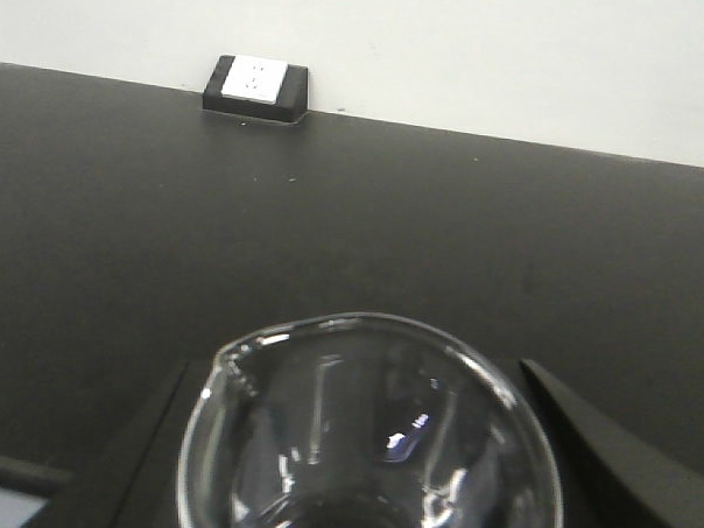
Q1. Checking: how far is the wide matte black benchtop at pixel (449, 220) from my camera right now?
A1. I'd say 0.637 m.

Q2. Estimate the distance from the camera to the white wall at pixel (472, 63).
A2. I'd estimate 0.873 m.

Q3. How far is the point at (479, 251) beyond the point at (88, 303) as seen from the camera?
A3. I'd say 0.134 m.

